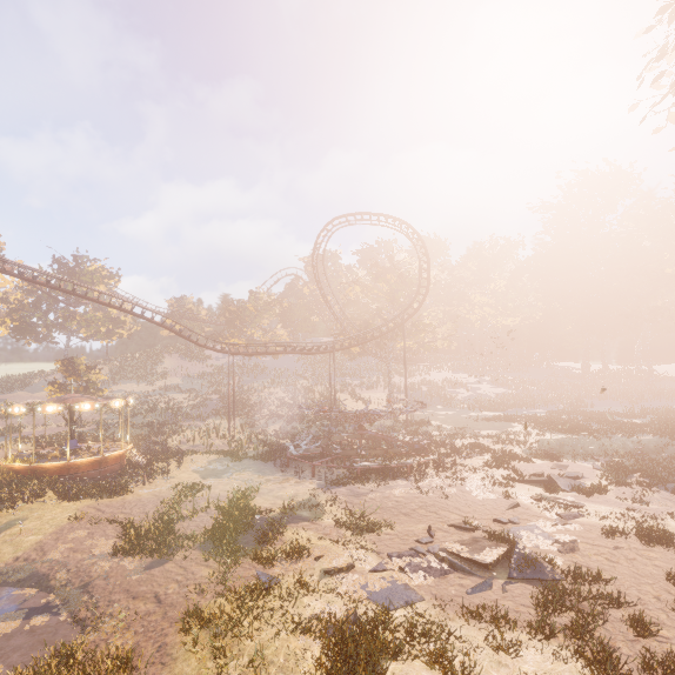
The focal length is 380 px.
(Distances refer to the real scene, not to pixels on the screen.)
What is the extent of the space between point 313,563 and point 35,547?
1154cm

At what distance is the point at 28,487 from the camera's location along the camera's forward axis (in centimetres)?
2079

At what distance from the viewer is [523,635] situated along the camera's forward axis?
31.9 feet

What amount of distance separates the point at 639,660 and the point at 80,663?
1340 centimetres

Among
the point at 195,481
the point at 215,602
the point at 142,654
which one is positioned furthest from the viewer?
the point at 195,481

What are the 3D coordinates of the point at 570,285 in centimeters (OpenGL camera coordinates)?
(4250, 937, -6998)

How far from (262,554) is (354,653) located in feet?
19.1

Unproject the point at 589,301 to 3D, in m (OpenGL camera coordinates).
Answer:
(46.68, 6.46, -71.12)

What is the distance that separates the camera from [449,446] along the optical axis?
31.9m

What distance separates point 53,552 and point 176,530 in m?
4.50

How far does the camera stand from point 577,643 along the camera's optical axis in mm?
9163

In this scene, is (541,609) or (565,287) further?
(565,287)

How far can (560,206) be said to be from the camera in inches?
2970

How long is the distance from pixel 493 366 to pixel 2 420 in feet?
257

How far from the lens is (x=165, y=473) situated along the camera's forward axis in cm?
2416

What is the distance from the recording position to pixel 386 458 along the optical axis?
24403mm

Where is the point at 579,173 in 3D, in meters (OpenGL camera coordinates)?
(44.47, 30.07, -71.34)

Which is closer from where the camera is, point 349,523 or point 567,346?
point 349,523

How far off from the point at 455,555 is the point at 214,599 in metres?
8.61

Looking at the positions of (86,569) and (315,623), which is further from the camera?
(86,569)

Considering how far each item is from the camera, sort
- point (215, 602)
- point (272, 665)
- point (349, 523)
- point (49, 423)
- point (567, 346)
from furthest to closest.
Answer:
point (567, 346)
point (49, 423)
point (349, 523)
point (215, 602)
point (272, 665)

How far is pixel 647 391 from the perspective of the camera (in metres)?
61.9

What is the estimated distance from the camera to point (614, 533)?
50.0 feet
